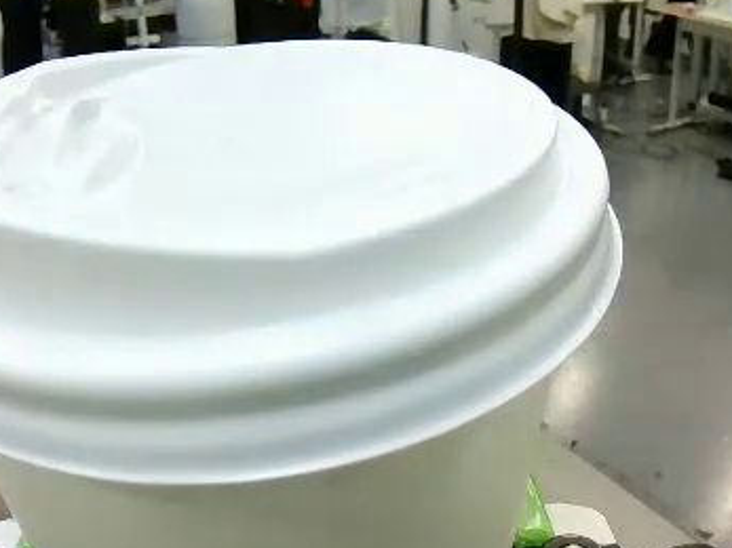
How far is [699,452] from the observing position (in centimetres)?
206.9

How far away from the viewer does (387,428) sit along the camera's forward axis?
2.52 inches

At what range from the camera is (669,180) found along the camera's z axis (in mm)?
3962

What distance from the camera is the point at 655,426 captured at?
7.162 feet

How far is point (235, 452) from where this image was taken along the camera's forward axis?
61 millimetres

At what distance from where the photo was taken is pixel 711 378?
7.855 ft

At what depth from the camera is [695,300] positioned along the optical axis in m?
2.834

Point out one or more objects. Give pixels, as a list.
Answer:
- lidded cup (252, 367)
